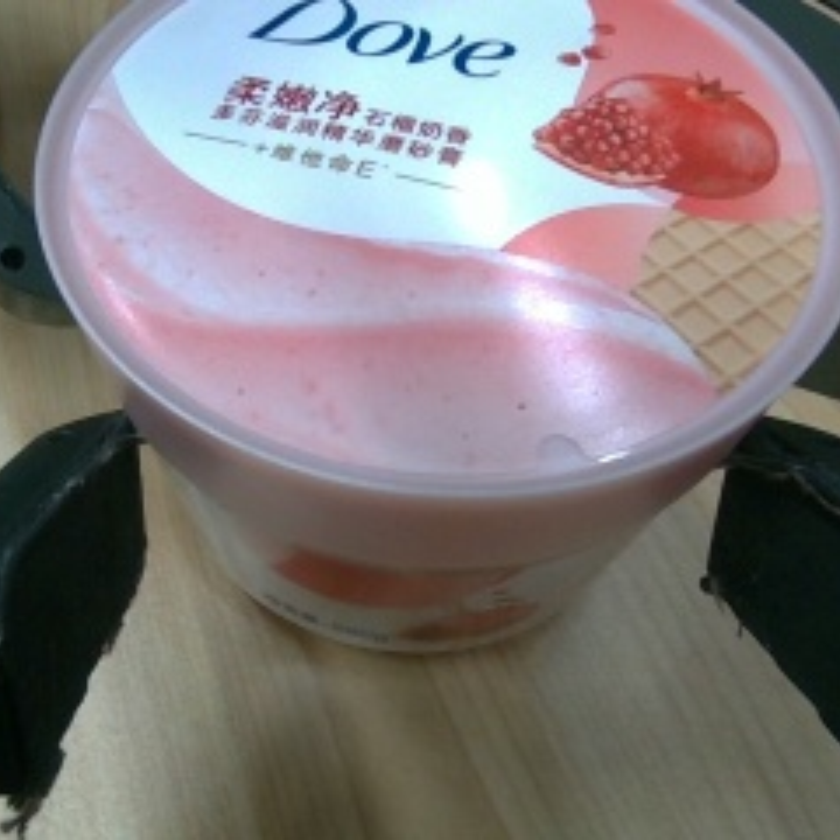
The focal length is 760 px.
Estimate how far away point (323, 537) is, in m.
0.073
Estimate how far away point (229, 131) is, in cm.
7.8
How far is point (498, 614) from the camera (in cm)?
10.4
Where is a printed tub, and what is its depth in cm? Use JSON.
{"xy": [453, 236], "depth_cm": 7.2}
